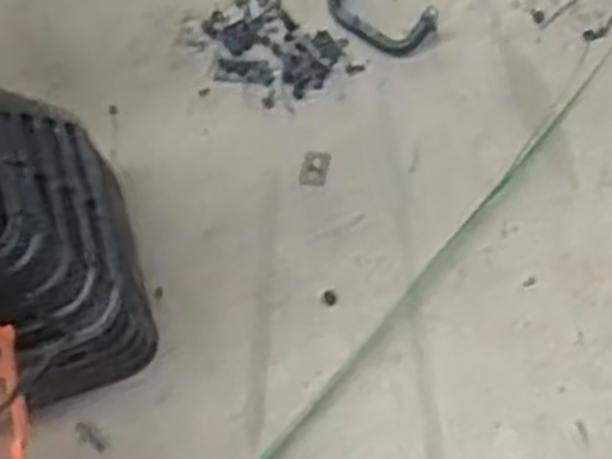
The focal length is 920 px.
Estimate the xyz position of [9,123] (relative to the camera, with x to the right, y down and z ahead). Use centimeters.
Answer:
(-24.8, -8.8, 90.6)

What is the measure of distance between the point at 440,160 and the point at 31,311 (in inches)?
17.67

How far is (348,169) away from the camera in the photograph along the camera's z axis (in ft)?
3.535

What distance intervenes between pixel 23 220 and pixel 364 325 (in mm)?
328

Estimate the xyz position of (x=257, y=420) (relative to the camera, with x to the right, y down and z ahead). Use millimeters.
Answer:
(-45, 193, 949)

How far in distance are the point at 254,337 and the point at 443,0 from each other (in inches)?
19.59

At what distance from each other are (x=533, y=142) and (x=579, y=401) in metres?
0.316

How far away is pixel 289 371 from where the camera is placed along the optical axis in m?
0.962

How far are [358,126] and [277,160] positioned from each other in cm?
10.1

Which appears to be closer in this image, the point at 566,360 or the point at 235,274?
the point at 566,360

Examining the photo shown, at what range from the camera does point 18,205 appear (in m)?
0.867

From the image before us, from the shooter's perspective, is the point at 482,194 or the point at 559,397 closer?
the point at 559,397

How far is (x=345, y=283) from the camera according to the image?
39.48 inches

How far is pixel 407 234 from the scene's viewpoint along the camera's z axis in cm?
101.4

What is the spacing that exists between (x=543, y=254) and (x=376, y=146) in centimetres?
24.2

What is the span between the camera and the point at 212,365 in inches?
38.83

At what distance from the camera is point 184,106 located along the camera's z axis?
3.826ft

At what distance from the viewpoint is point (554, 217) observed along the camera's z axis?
0.973m

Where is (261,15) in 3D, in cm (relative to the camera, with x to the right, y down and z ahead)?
(-4.4, -26.2, 121.6)

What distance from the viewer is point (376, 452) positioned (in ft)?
2.907
